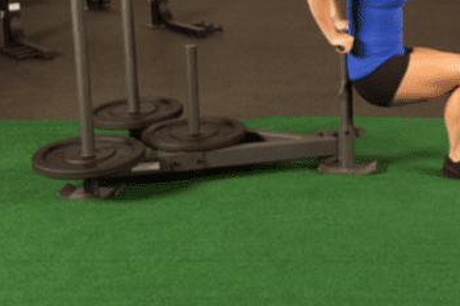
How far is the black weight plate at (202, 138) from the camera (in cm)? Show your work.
Opposite edges: (141, 139), (246, 130)
Real span ≈ 35.3 cm
Span in pixels = √((246 - 141)² + (139 - 130)²) = 105 px
Focal length ≈ 820 px
Depth = focal length · real span / span in pixels = 820 · 35.3 / 105 = 275.7 cm
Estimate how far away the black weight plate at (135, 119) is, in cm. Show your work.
Opposite edges: (93, 118), (183, 110)
Real span ≈ 31.7 cm
Span in pixels = √((183 - 93)² + (118 - 110)²) = 90 px
Depth = focal length · real span / span in pixels = 820 · 31.7 / 90 = 288.8 cm
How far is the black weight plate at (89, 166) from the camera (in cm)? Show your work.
Opposite edges: (31, 163), (145, 150)
Real span ≈ 35.1 cm
Span in pixels = √((145 - 31)² + (163 - 150)²) = 115 px
Depth = focal length · real span / span in pixels = 820 · 35.1 / 115 = 250.3 cm
